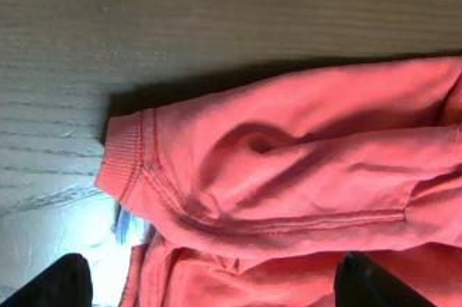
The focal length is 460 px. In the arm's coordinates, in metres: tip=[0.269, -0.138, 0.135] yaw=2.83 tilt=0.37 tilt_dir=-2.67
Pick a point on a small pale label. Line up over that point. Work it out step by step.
Small pale label: pixel (124, 228)
Going straight down, the gripper lands at: (142, 136)
Offset right in the image ≈ -0.008 m
Offset up in the image ≈ -0.055 m
Image right, in the arm's axes = (cos(yaw), sin(yaw)) = (cos(2.83), sin(2.83)) = (-0.952, 0.307)
Image up, in the arm's axes = (-sin(yaw), cos(yaw)) = (-0.307, -0.952)
Move = offset right × image right + offset up × image up = -0.008 × (-0.952, 0.307) + (-0.055) × (-0.307, -0.952) = (0.025, 0.050) m
New position = tip + move = (0.269, -0.138) + (0.025, 0.050) = (0.294, -0.088) m
Length of the move = √(0.025² + 0.050²) = 0.056 m
Lined up already (within 0.02 m)? 0.056 ≥ 0.02, so no
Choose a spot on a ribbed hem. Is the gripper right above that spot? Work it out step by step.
Ribbed hem: pixel (130, 148)
Going straight down, the gripper lands at: (142, 136)
Offset right in the image ≈ -0.005 m
Offset up in the image ≈ -0.006 m
Image right, in the arm's axes = (cos(yaw), sin(yaw)) = (cos(2.83), sin(2.83)) = (-0.952, 0.307)
Image up, in the arm's axes = (-sin(yaw), cos(yaw)) = (-0.307, -0.952)
Move = offset right × image right + offset up × image up = -0.005 × (-0.952, 0.307) + (-0.006) × (-0.307, -0.952) = (0.007, 0.004) m
New position = tip + move = (0.269, -0.138) + (0.007, 0.004) = (0.276, -0.134) m
Length of the move = √(0.007² + 0.004²) = 0.008 m
Lined up (within 0.02 m)? 0.008 < 0.02, so yes
